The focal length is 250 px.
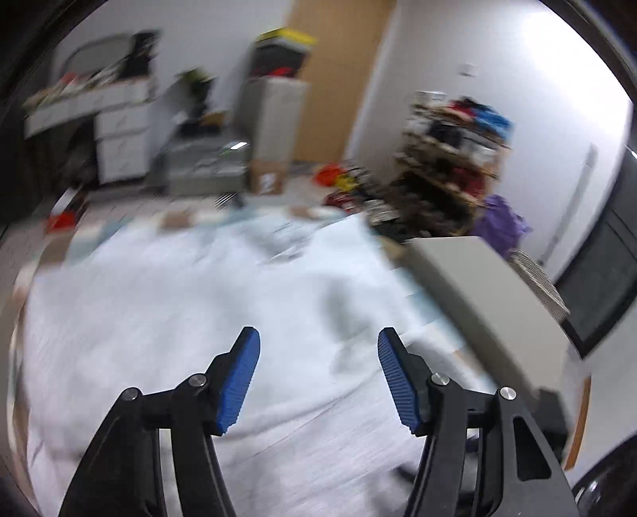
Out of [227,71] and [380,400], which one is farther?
[227,71]

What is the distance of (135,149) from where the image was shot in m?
1.022

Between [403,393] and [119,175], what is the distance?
1.737 m

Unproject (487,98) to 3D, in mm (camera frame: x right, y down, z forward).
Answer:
(1169, -1218, 1067)

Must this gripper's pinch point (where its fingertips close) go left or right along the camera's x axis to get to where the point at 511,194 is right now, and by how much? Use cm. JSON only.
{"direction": "right", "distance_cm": 121.1}

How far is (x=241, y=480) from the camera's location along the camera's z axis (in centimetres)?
10.6

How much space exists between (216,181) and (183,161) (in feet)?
0.780

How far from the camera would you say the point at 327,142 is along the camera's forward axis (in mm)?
2104

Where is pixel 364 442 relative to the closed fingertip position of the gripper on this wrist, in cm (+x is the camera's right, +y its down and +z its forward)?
(3.2, 8.4, 1.2)

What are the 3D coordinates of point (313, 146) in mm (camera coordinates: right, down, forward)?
(-56, -1193, 2078)

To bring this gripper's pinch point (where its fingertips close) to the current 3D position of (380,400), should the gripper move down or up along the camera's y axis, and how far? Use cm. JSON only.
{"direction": "down", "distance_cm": 6.3}

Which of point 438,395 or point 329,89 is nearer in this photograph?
point 438,395

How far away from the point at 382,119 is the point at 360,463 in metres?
2.512

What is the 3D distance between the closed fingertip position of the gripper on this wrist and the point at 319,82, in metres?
2.226

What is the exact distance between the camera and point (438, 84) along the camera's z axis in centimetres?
136.5

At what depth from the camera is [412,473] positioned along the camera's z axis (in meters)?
0.129

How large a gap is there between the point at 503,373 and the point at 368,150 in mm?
2418

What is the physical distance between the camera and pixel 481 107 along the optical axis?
0.974 metres

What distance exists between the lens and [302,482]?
113 mm

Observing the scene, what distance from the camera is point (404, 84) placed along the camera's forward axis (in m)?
1.634

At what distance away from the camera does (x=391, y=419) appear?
16.0cm

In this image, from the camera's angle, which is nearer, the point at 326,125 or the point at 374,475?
the point at 374,475

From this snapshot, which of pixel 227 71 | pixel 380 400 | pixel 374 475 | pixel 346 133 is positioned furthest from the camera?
pixel 346 133

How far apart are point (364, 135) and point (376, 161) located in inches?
13.82

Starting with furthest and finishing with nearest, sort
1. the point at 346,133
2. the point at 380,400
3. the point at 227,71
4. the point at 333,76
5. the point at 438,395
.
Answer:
the point at 346,133, the point at 333,76, the point at 227,71, the point at 380,400, the point at 438,395

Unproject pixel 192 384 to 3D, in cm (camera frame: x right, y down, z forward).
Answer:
(-4.0, 3.5, 6.5)

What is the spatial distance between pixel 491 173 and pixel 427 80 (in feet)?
3.623
